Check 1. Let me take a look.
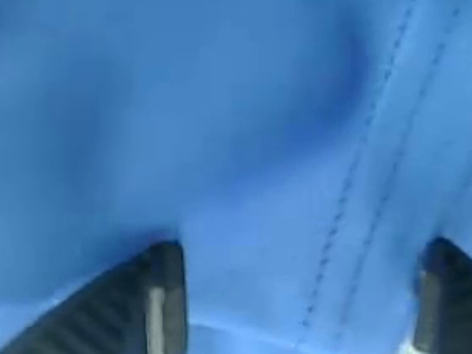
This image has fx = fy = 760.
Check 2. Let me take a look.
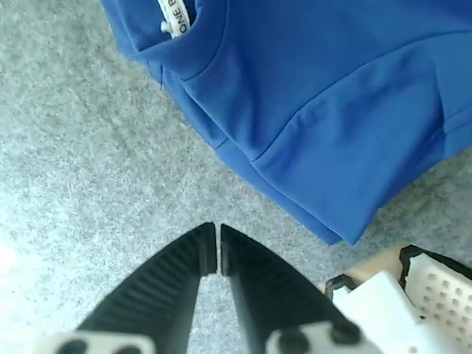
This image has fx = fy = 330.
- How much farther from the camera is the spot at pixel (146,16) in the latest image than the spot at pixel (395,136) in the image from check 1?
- 2.3 cm.
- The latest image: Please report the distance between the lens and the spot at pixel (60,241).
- 23.5 cm.
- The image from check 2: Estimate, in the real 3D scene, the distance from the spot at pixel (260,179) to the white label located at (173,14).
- 10.1 cm.
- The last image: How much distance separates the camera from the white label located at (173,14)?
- 14.5 cm.
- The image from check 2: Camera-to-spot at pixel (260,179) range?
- 20.1 cm.
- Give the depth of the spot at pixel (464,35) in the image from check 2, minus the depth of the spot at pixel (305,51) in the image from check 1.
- 4.3 cm.
